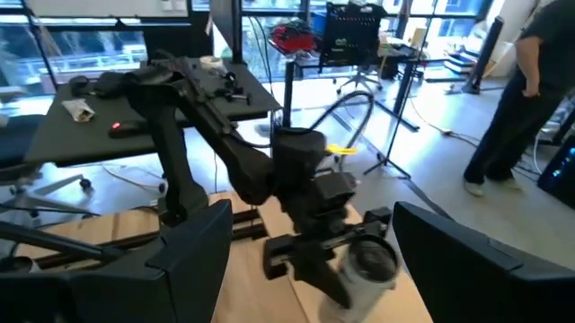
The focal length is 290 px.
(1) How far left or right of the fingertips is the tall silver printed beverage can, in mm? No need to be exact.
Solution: right: 65
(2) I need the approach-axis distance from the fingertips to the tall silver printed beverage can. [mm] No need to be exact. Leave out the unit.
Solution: 133
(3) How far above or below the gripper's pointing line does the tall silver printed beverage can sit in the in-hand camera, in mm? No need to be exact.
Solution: down: 142
